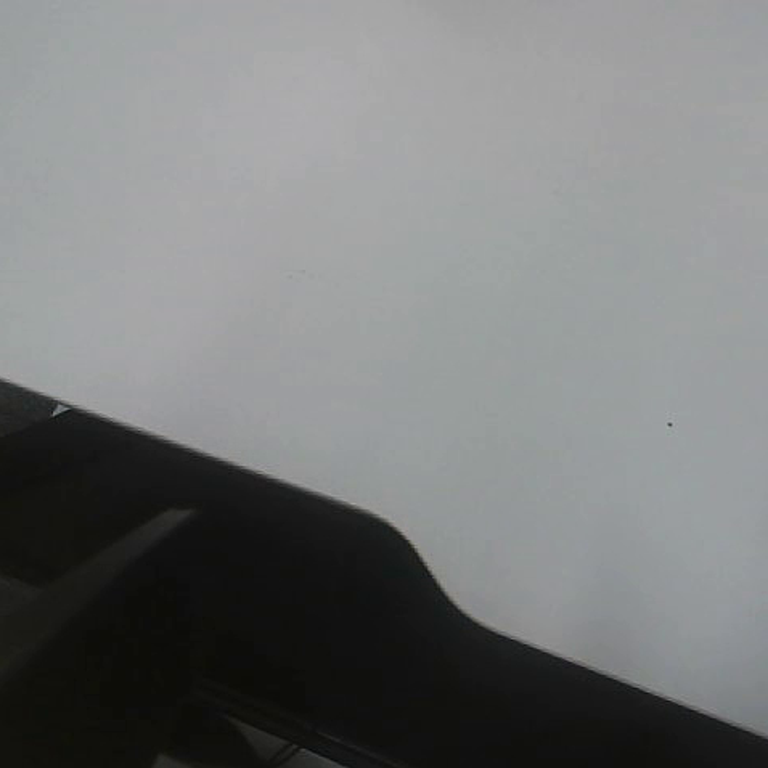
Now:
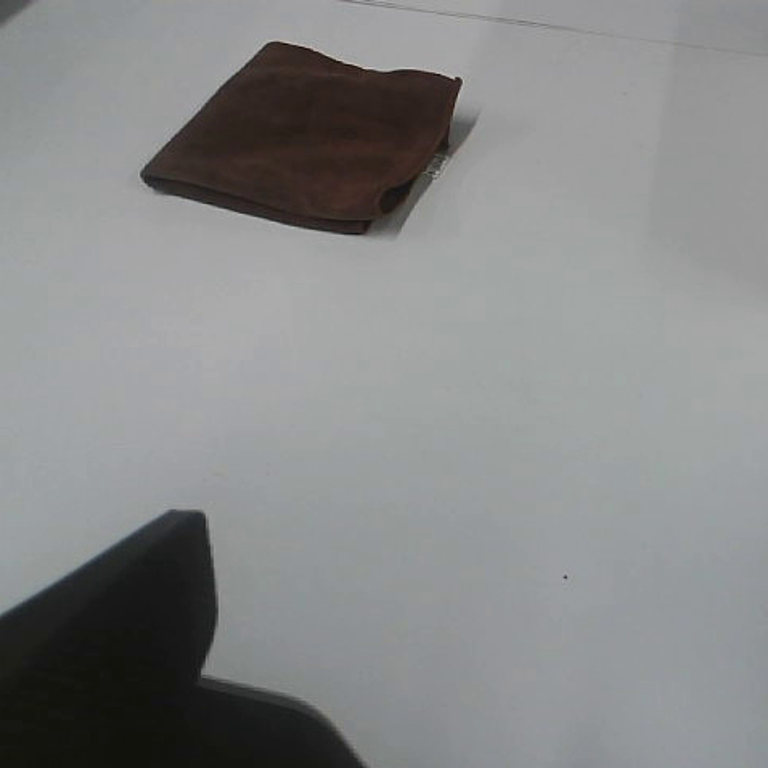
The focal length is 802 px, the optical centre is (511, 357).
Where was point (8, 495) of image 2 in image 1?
[92, 270]
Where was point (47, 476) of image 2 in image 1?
[130, 252]
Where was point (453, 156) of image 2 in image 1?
out of view
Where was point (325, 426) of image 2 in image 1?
[421, 224]
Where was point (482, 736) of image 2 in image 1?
[566, 582]
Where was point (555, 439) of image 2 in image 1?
[683, 264]
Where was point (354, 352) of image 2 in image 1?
[458, 135]
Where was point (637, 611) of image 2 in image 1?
[751, 473]
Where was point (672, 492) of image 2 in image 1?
out of view
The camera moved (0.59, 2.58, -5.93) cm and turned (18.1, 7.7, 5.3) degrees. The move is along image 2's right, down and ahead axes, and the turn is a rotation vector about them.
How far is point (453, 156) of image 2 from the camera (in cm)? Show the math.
In image 1: out of view, so can't triangulate
Depth ~ 56.6 cm
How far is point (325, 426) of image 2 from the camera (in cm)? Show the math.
In image 1: (421, 224)
Lens distortion: small
Without the rotation = (421, 224) rotated by (-18.1, -7.7, -5.3) degrees = (308, 494)
Disparity in y = 494 - 426 = 68 px
Pixels from centre = 494 - 357 = 137 px
Depth = (focal length * move down - pixels from centre * move ahead) / disparity = (802 * 2.58 - 137 * (-5.93)) / 68 = (2069.16 - (-812.41)) / 68 = 2881.57 / 68 = 42.4 cm
